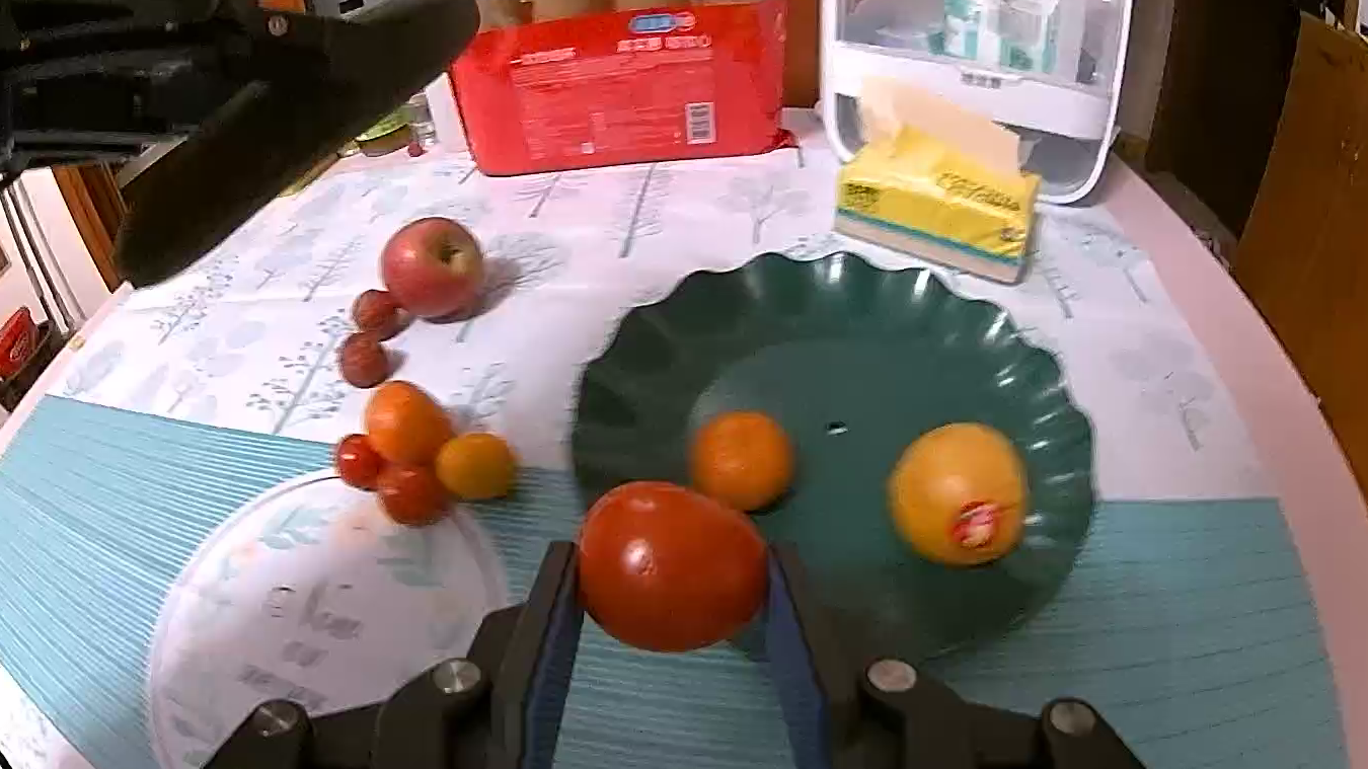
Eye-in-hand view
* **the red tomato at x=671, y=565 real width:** 0.035 m
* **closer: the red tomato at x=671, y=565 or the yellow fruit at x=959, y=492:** the red tomato
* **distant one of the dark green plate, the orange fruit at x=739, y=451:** the dark green plate
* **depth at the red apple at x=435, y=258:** 0.345 m
